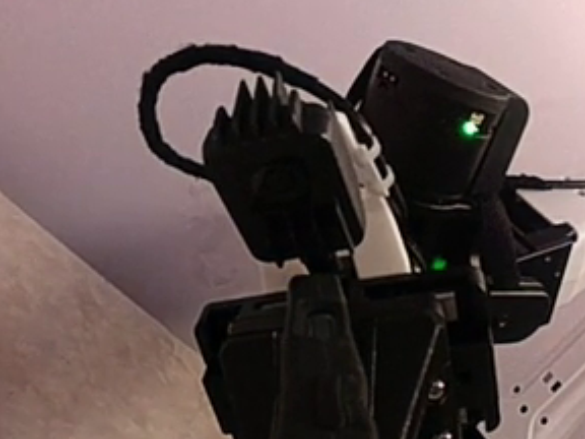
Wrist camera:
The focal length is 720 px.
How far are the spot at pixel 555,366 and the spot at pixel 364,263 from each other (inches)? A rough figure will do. Best guess: 14 inches.
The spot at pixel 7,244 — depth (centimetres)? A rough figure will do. I'd estimate 59 centimetres.
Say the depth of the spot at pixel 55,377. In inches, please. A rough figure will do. The spot at pixel 55,377 sits about 19 inches away.
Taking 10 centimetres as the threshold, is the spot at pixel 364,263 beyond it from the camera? Yes.
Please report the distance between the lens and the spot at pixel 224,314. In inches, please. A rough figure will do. Roughly 10 inches from the viewpoint.
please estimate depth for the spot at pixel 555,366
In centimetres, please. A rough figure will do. 54 centimetres from the camera.
